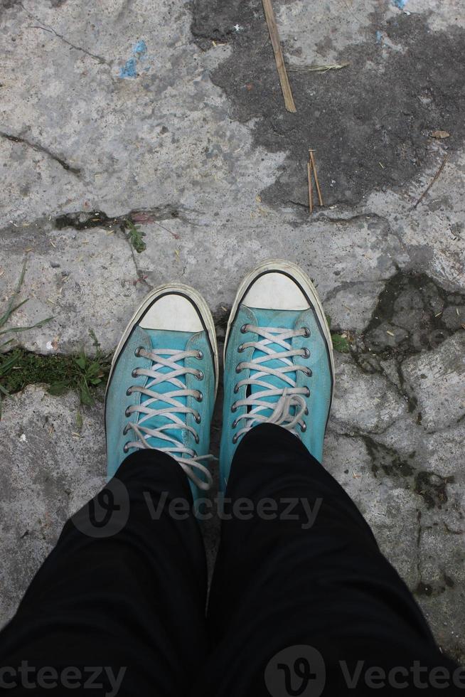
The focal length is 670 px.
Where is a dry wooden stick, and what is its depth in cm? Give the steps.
Location: (316, 176)
Edge pixels: (310, 150), (321, 205)
Size in pixels = √((321 - 310)² + (205 - 150)²) = 56 px
Actual size ≈ 5.4 cm
Depth = focal length · actual size / size in pixels = 670 · 5.4 / 56 = 64.6 cm
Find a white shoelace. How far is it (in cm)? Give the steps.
Location: (169, 410)
Edge pixels: (156, 350), (199, 487)
Size in pixels = √((199 - 156)² + (487 - 350)²) = 144 px
Actual size ≈ 13.3 cm
Depth = focal length · actual size / size in pixels = 670 · 13.3 / 144 = 61.9 cm
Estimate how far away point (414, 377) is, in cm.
64.0
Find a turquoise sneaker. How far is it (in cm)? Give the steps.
Location: (277, 360)
Edge pixels: (224, 488), (284, 262)
Size in pixels = √((284 - 224)² + (488 - 262)²) = 234 px
Actual size ≈ 22.3 cm
Depth = focal length · actual size / size in pixels = 670 · 22.3 / 234 = 63.9 cm
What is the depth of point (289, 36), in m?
0.659
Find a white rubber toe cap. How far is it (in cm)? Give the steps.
Location: (275, 293)
Edge pixels: (248, 290), (306, 298)
Size in pixels = √((306 - 248)² + (298 - 290)²) = 59 px
Actual size ≈ 5.6 cm
Depth = focal length · actual size / size in pixels = 670 · 5.6 / 59 = 63.6 cm
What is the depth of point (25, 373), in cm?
64.4
